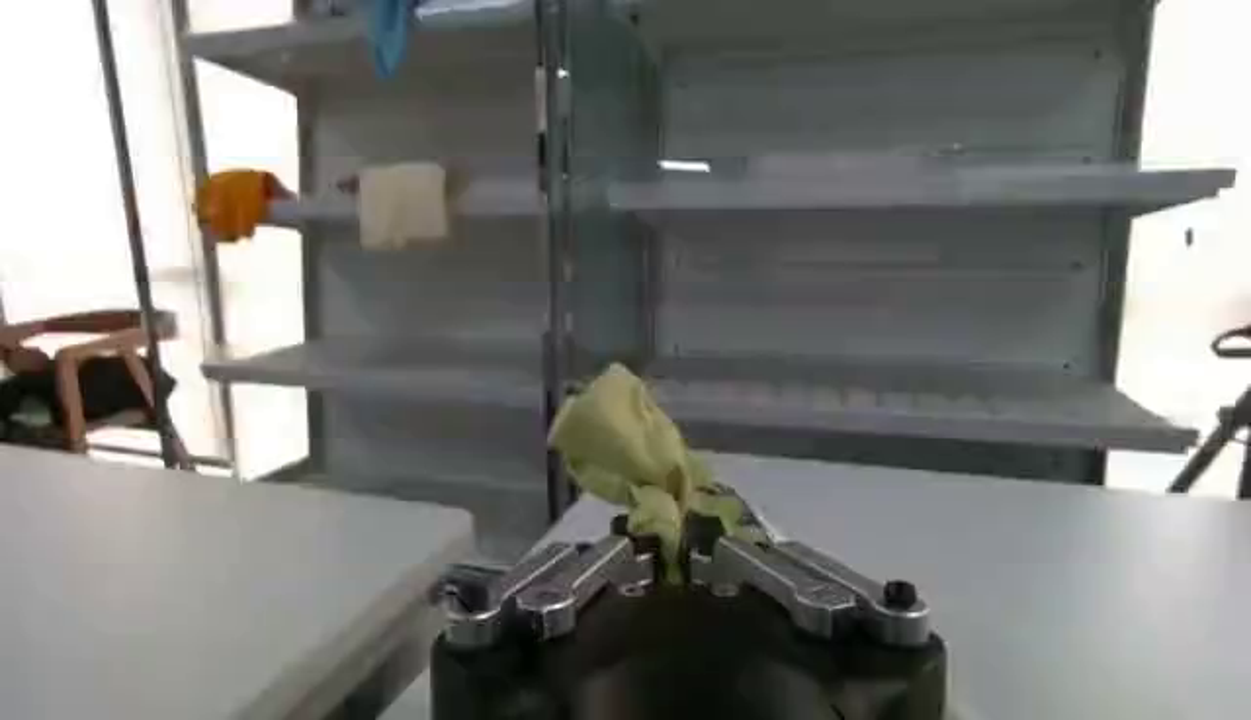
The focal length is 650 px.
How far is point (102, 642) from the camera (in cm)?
36.2
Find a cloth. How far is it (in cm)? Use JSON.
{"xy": [401, 198], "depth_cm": 120.4}
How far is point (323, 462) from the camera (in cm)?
179.5
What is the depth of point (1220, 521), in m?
0.506
